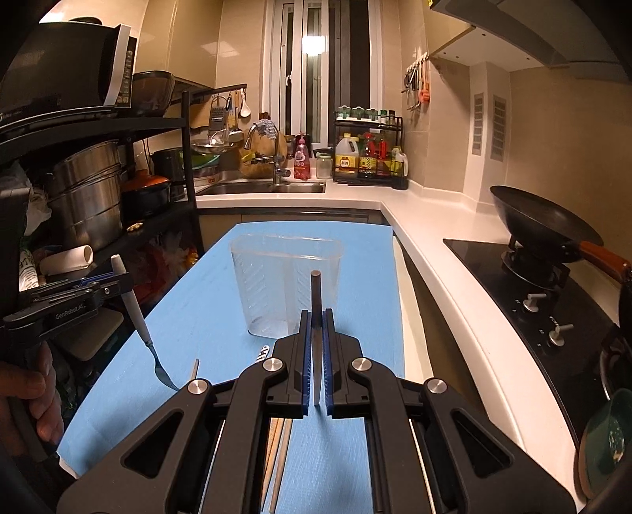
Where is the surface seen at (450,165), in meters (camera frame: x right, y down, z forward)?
(0.623, -0.436, 0.942)

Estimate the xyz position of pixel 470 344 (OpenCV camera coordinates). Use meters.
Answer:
(0.221, 0.122, 0.280)

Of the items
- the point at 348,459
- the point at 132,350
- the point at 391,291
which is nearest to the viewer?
the point at 348,459

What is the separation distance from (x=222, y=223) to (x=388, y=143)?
102.3 centimetres

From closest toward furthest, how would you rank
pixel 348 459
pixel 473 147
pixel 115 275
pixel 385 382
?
pixel 385 382, pixel 115 275, pixel 348 459, pixel 473 147

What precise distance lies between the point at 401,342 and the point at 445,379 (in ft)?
0.322

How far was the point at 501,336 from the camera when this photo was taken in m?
0.273

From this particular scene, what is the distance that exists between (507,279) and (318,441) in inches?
18.96

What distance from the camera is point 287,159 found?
1.381 meters

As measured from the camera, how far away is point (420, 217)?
2.533 ft

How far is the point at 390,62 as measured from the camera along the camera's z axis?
43.26 inches

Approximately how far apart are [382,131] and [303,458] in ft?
4.905

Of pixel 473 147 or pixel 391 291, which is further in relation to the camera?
pixel 473 147

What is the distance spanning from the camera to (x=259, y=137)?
3.797 ft

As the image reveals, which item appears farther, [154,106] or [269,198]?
[269,198]

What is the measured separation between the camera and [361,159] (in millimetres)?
1243

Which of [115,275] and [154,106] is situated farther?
[154,106]

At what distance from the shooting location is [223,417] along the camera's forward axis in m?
0.060

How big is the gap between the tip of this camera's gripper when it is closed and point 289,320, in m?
0.227

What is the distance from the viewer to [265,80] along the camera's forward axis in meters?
1.231

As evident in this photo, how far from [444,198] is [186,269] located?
50.45 inches

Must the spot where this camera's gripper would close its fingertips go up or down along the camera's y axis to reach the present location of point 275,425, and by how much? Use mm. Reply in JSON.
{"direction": "down", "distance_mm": 158}

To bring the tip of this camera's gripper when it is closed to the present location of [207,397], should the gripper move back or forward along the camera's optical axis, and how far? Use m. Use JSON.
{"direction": "back", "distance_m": 0.072}

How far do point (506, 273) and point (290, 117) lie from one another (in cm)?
149.7

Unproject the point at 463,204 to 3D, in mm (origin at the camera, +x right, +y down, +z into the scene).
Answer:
(702, -257, 976)

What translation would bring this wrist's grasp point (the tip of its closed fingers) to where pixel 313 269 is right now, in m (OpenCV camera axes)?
(-0.004, -0.024, 0.169)

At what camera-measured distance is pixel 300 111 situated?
1.377 meters
